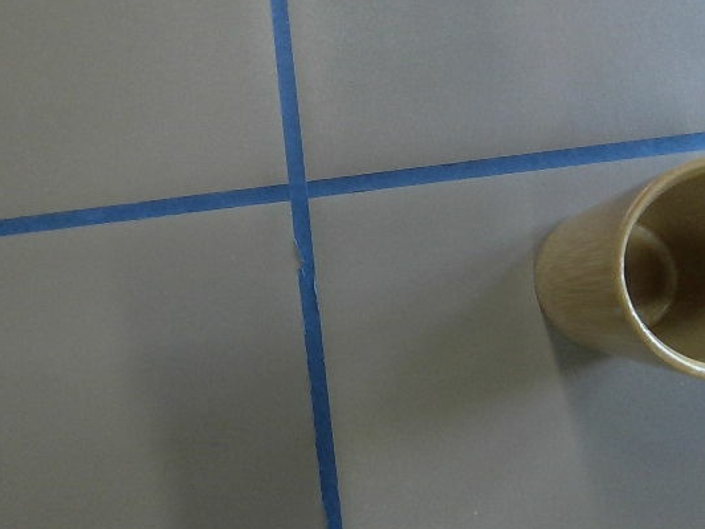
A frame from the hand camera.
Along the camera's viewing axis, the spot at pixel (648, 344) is 0.217 metres out.
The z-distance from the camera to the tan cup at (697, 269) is 0.313 metres.
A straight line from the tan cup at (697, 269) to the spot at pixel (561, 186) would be 0.085 metres long.
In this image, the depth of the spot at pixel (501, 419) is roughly 0.347 metres.
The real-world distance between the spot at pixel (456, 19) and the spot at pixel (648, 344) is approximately 0.227 metres.
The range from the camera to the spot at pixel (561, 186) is 0.348 metres.
